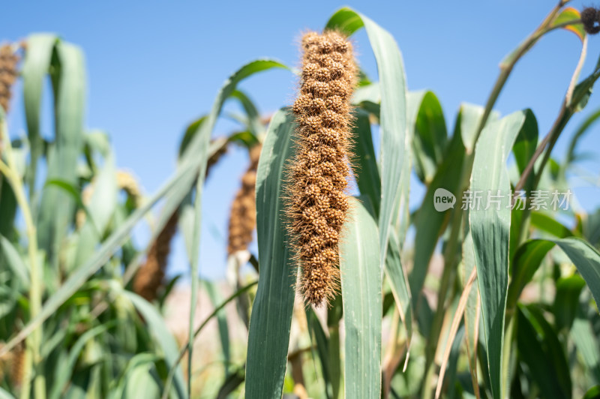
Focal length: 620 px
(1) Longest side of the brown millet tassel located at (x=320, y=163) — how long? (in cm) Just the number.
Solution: 18.0
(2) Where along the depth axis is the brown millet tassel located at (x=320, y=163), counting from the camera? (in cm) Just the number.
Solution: 40.4
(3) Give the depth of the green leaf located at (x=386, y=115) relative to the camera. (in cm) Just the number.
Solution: 49.6
